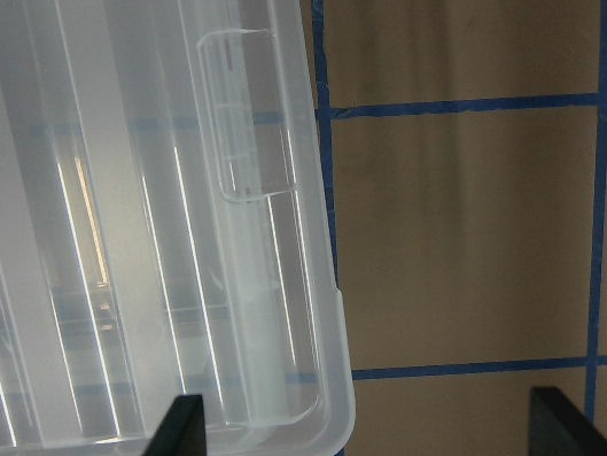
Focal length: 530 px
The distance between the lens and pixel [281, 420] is 322 mm.
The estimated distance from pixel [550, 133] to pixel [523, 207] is 67 mm.
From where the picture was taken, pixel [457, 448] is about 516 mm away.
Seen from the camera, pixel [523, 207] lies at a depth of 463 mm.
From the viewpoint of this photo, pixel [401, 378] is 501 mm away.
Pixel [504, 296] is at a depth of 481 mm.
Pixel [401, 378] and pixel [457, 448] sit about 93 mm from each other.
